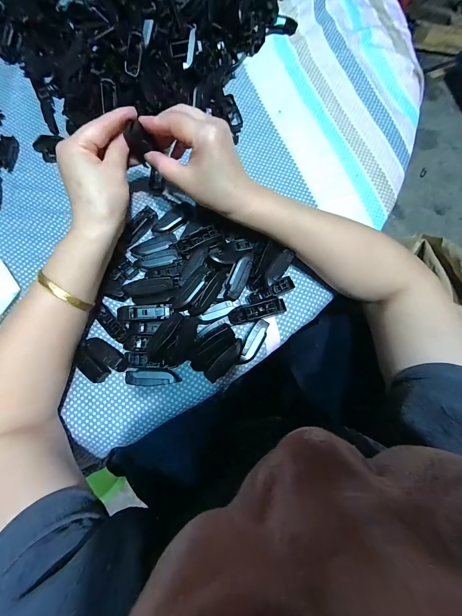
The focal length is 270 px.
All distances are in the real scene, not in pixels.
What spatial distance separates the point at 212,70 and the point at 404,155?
29.5 centimetres

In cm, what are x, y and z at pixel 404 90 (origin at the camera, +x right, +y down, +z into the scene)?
(26.5, -33.1, 40.9)

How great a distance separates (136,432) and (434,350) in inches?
12.08

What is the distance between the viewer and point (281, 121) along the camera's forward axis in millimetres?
390

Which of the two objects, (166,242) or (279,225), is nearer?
(279,225)

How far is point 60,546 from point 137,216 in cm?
30.8

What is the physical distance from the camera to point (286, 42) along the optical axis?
0.418 meters

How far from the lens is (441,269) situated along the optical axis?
0.825 meters

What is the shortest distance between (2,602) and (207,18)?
0.611m

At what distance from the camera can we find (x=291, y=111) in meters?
0.393

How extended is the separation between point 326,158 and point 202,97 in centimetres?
18.9

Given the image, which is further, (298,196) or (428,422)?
(298,196)

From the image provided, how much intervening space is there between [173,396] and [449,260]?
0.984 m

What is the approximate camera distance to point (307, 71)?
411 mm

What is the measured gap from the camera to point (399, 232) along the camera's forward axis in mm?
1357

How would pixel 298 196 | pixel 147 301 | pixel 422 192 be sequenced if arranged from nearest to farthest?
pixel 147 301
pixel 298 196
pixel 422 192

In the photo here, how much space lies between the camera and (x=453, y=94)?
1.517 m

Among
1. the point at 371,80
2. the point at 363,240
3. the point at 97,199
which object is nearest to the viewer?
the point at 97,199

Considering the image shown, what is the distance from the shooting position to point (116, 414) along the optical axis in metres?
0.287

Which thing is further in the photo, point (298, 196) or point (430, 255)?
point (430, 255)

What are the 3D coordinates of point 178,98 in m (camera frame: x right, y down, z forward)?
(-0.070, -0.281, 0.360)

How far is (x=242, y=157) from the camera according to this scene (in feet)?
1.206

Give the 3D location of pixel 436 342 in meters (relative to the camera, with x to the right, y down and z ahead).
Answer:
(0.190, 0.031, 0.249)
